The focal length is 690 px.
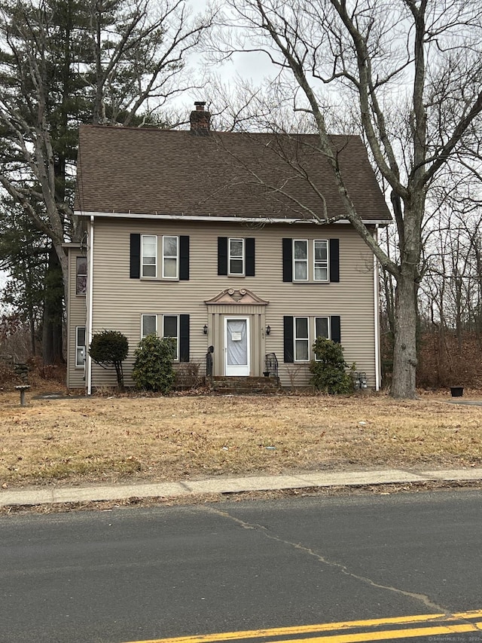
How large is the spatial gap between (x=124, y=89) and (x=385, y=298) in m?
17.4

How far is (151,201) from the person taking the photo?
81.9ft

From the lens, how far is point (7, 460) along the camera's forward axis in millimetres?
10367

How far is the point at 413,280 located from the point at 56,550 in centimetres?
1706

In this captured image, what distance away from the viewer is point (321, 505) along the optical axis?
323 inches

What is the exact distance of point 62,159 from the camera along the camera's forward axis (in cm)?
3569

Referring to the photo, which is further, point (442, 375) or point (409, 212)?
point (442, 375)

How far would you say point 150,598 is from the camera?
4969 millimetres

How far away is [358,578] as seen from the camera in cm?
536

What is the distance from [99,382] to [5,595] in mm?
19407

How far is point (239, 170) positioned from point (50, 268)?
13020mm

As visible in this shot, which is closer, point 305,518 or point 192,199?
point 305,518

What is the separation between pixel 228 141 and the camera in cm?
2836

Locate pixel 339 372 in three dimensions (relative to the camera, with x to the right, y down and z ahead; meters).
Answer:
(3.45, 1.80, 24.17)

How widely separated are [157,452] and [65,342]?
34085 mm

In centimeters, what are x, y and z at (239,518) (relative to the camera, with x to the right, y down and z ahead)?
(-1, 216, 754)

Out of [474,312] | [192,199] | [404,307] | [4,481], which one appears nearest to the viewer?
[4,481]

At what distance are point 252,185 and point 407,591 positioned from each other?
892 inches

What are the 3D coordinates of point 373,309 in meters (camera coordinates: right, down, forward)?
(5.02, -0.45, 26.00)

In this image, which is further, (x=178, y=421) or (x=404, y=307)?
(x=404, y=307)

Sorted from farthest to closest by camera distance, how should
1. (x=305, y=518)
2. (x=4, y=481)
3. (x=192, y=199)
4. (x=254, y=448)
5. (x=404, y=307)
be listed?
(x=192, y=199)
(x=404, y=307)
(x=254, y=448)
(x=4, y=481)
(x=305, y=518)

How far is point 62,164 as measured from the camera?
118 ft

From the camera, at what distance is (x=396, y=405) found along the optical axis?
19.0 m
